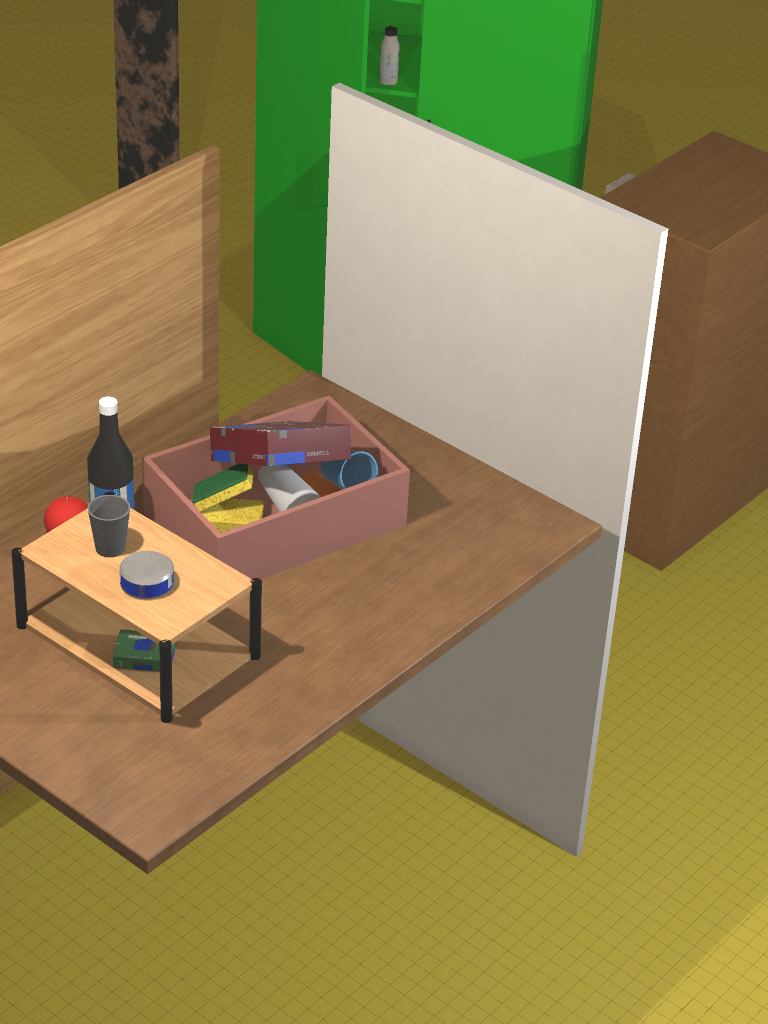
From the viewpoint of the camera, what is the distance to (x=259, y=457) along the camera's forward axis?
3.83 metres

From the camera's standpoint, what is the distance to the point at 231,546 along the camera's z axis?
378.4 centimetres

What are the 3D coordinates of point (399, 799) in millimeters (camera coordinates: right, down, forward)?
(32, 589, 4684)

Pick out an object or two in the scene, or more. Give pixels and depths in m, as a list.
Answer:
- can [146, 574]: 3.561 m

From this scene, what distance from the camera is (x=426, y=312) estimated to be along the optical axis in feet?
13.64

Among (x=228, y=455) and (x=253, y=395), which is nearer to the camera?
(x=228, y=455)

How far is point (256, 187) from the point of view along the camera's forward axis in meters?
5.77

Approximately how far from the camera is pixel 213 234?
438.2 cm

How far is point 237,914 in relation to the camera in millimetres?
4415

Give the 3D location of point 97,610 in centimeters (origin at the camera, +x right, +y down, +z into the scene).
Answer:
(-47.2, 16.2, 376.5)

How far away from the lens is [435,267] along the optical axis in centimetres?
409.1

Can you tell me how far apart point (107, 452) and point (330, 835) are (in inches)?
45.95

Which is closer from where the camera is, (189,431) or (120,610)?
(120,610)

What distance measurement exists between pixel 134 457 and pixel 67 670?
909mm

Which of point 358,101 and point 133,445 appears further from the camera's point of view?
point 133,445

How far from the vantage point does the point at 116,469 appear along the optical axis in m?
3.78

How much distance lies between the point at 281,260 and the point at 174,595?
2360mm

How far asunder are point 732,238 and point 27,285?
1.60 m
